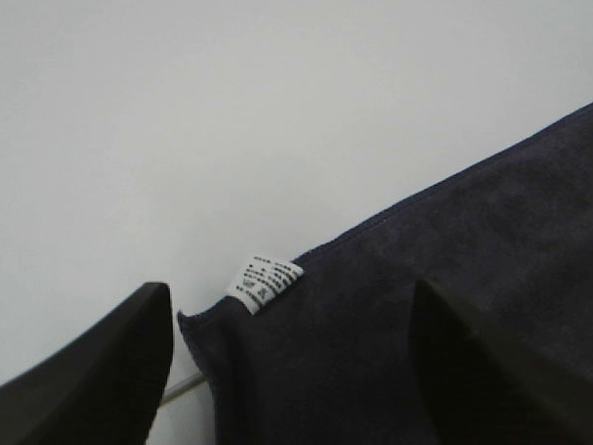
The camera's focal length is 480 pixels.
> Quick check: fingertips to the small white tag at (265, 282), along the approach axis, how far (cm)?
8.5 centimeters
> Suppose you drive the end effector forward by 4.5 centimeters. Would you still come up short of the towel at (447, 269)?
yes
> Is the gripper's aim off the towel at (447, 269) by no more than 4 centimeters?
no
